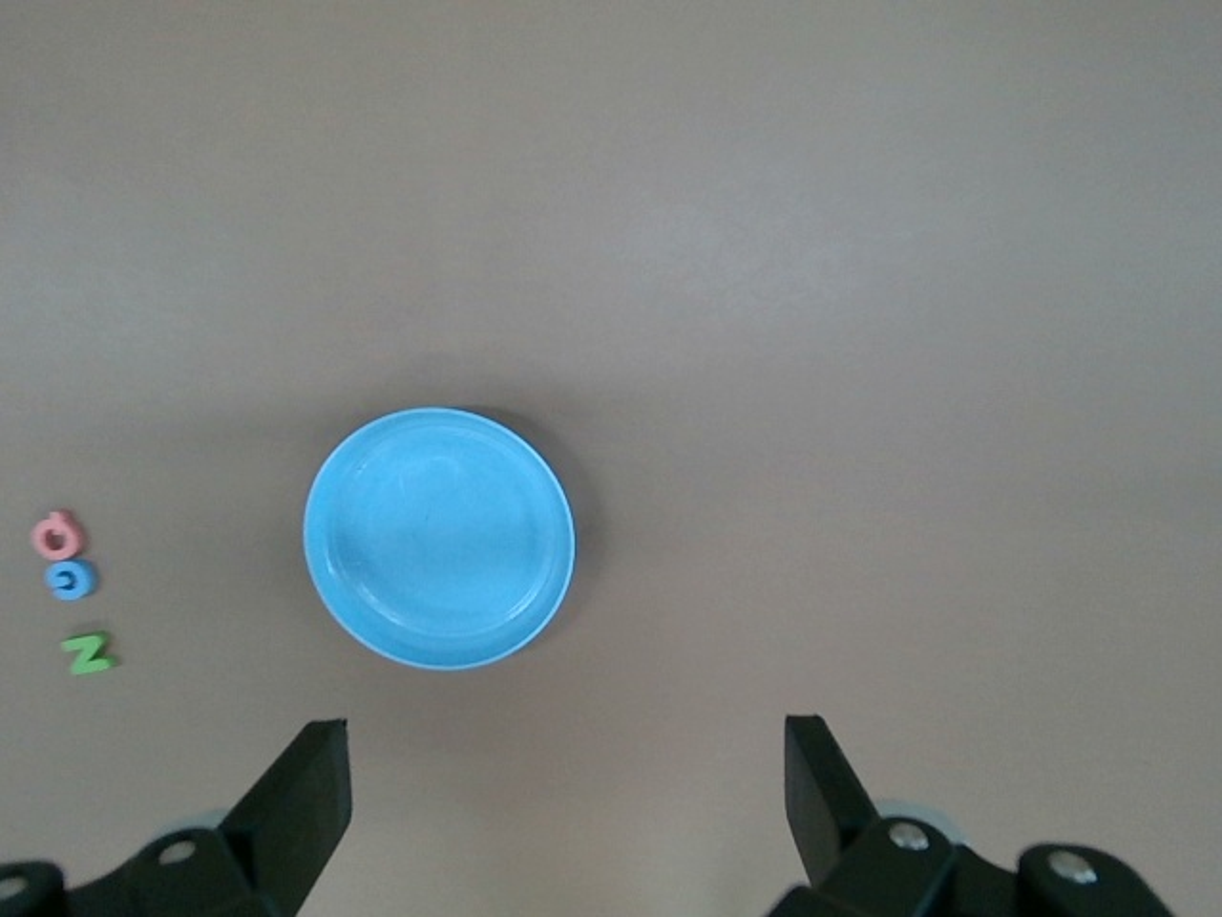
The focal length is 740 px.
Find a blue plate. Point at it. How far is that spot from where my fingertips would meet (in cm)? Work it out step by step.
Where the fingertips would meet: at (566, 730), depth: about 16.4 cm
Blue plate: at (440, 520), depth: about 55.3 cm
Ahead = object depth - fingertip depth = 55.3 - 16.4 = 38.9 cm
Right of the fingertips: about -12.0 cm
Down from the fingertips: about -1.6 cm
Distance = sqrt(ahead^2 + right^2 + down^2) = sqrt(38.9^2 + (-12.0)^2 + (-1.6)^2) = 40.7 cm
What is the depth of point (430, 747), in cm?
59.3
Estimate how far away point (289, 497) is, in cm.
55.7
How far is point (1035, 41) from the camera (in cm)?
49.0
